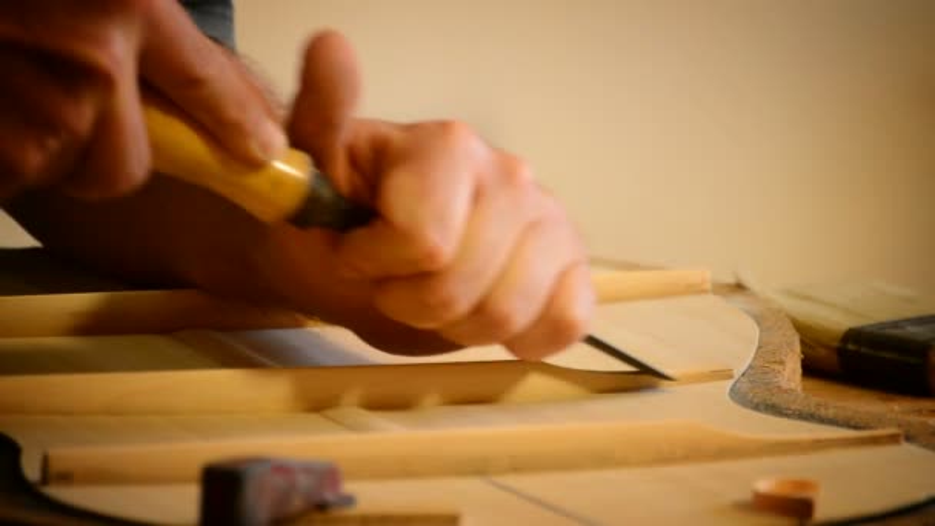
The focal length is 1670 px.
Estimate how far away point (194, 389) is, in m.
0.731
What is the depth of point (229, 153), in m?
0.669
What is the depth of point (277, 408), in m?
0.744
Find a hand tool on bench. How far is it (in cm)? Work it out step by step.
Position in the image: (272, 185)
Opposite edges: (148, 129), (669, 379)
Apparent size = √((669 - 148)² + (379 - 129)²) = 578 px
Real size ≈ 24.0 cm
Depth = focal length · real size / apparent size = 1670 · 24.0 / 578 = 69.3 cm
